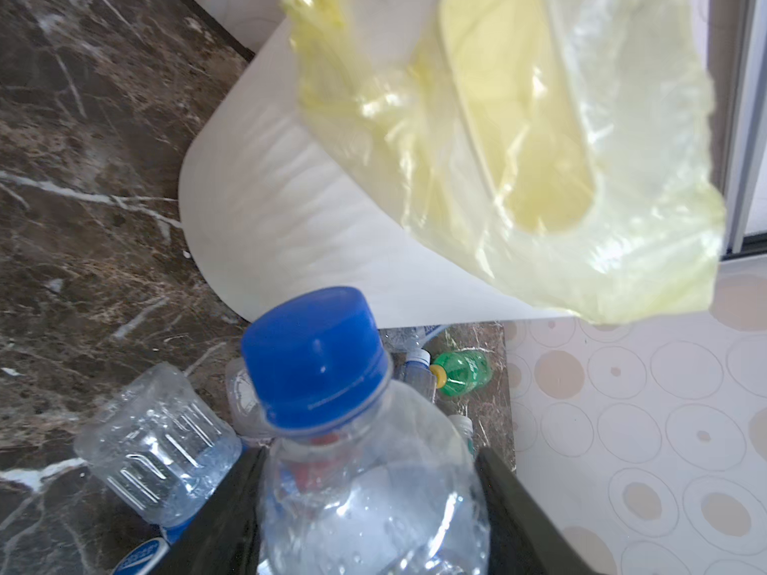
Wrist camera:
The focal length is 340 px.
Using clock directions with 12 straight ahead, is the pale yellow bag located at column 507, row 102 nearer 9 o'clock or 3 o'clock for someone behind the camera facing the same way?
3 o'clock
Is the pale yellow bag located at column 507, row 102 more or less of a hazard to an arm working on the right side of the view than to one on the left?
More
